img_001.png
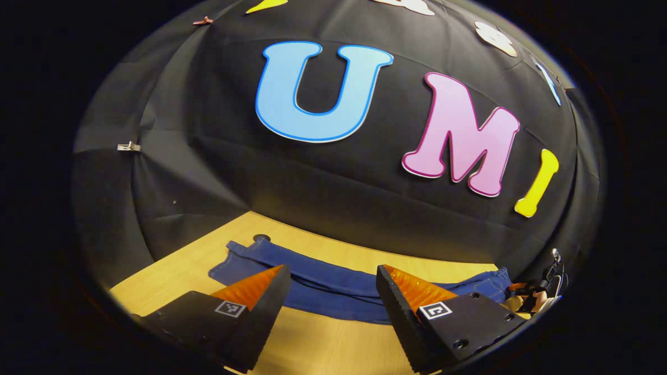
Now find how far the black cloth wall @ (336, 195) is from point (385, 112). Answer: about 10.7 in
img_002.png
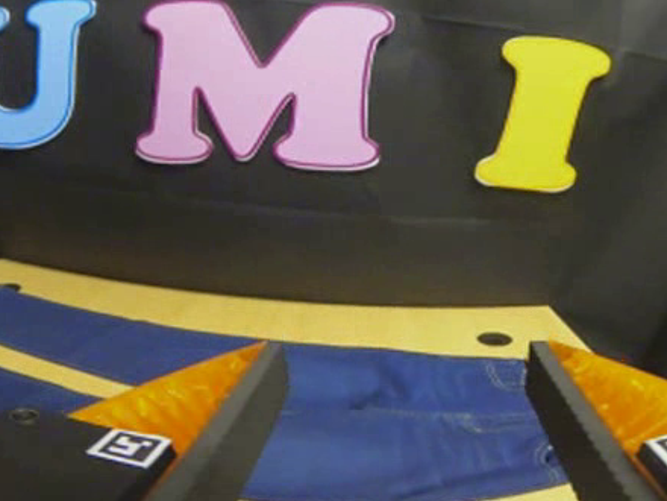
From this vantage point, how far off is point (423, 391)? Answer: about 23.8 in
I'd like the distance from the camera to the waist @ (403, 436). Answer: about 20.4 in
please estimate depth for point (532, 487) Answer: about 16.5 in
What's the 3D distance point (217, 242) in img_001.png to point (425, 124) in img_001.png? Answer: about 25.2 in
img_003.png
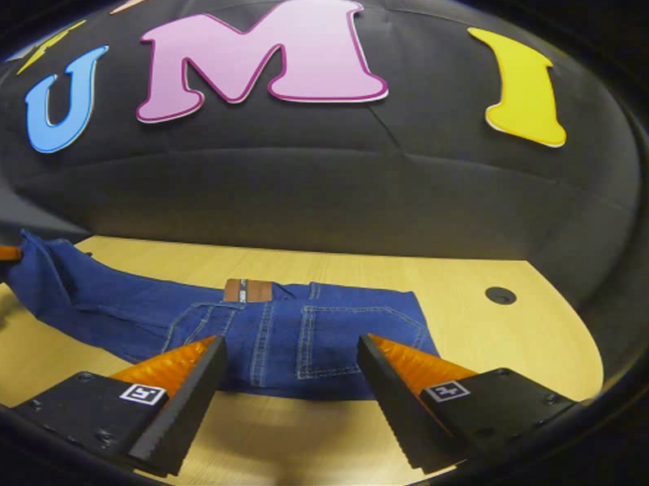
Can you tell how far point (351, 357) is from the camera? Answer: about 9.3 in
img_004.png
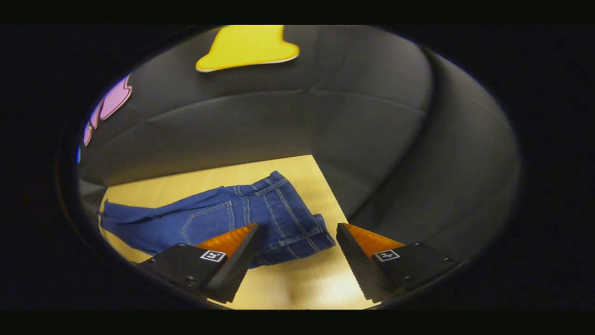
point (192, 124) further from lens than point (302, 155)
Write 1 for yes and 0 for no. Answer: 0
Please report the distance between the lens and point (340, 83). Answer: about 8.1 in
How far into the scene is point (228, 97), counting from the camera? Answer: about 7.5 in
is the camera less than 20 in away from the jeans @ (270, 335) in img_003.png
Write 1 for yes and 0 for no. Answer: 1
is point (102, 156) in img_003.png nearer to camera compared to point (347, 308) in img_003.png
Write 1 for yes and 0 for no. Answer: 0
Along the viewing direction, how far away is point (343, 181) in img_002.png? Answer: about 27.7 in
